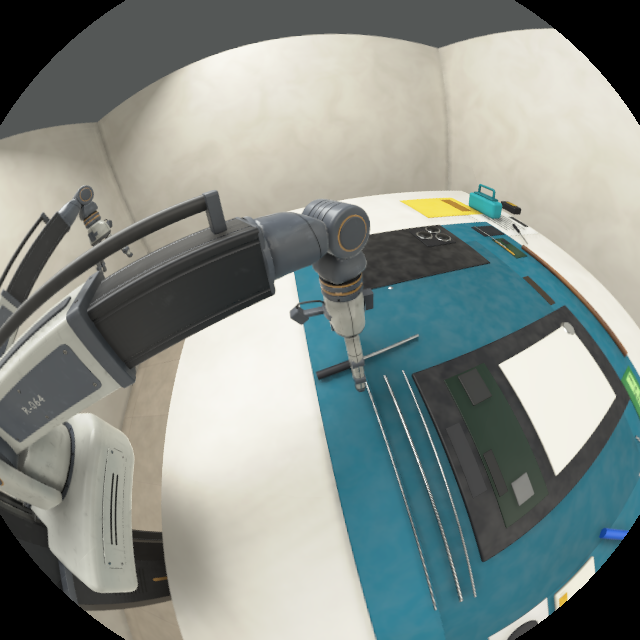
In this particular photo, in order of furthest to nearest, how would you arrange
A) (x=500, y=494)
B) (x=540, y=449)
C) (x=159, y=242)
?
(x=159, y=242) → (x=540, y=449) → (x=500, y=494)

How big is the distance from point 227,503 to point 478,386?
52.2 centimetres

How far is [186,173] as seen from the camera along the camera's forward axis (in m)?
1.591

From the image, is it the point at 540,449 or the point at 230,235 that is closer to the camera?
the point at 230,235

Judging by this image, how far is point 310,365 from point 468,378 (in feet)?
1.103

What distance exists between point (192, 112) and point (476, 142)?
2709mm

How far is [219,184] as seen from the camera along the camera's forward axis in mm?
1768

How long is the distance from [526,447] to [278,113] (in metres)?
2.508

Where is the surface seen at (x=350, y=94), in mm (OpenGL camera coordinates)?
(285, 2105, -1339)

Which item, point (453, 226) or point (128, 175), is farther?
point (128, 175)

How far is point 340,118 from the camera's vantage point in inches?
59.73

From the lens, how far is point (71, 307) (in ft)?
0.311

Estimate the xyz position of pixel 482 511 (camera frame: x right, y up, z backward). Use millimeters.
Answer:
(257, -303, -196)

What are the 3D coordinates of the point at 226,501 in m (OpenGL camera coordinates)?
(-0.172, -0.334, -0.296)

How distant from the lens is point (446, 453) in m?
0.289

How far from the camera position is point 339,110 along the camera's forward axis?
4.777 ft

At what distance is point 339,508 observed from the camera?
0.276 meters

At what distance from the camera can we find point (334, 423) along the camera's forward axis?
378mm

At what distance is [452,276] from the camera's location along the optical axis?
603 mm

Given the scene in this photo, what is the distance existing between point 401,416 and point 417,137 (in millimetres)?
2651

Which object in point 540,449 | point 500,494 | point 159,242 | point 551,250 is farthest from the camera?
point 159,242

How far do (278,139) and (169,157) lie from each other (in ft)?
3.540
